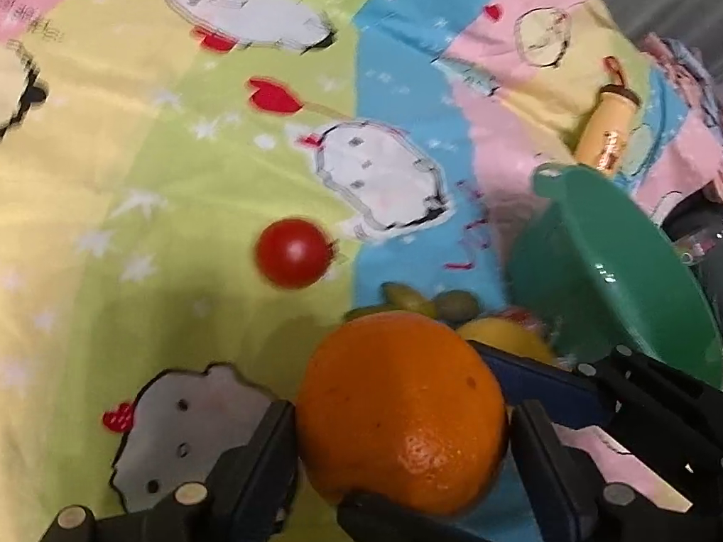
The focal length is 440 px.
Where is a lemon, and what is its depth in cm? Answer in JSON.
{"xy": [506, 335], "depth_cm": 20.0}
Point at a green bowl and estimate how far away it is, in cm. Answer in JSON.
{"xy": [593, 265], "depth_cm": 22.4}
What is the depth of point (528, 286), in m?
0.272
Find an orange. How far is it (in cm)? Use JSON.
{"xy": [400, 409], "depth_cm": 10.2}
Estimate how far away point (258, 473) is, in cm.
8.4
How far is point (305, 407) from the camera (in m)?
0.110
